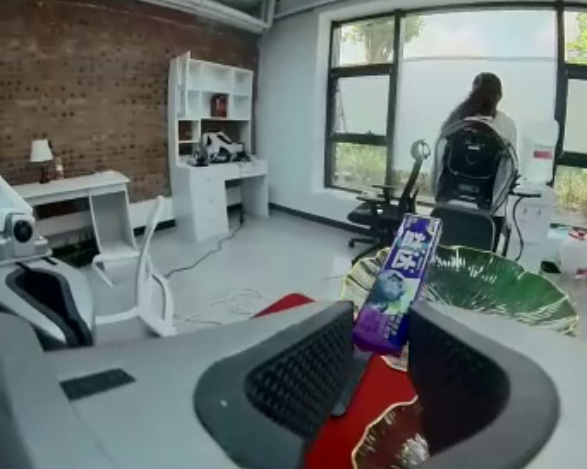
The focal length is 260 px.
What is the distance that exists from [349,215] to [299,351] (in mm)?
2299

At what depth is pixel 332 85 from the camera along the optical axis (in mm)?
2977

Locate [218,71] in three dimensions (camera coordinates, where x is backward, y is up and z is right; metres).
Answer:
(-2.919, 1.916, -1.037)

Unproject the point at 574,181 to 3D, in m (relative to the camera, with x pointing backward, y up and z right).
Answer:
(-1.427, 0.359, 2.496)

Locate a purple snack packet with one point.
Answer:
(399, 280)

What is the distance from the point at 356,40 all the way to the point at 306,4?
780mm

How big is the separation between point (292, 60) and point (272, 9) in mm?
806

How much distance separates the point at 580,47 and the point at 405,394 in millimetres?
2960

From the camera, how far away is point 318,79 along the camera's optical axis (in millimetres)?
2847

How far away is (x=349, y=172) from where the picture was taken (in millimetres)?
3258

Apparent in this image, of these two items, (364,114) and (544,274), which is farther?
(364,114)

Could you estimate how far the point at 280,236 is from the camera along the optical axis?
120.77 inches

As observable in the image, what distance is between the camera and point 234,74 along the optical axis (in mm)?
3019

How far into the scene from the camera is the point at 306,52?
109.96 inches

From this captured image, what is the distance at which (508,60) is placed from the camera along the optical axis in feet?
4.885

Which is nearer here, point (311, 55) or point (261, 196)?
point (311, 55)

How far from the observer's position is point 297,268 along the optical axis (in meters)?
2.404

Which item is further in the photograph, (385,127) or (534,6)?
(385,127)
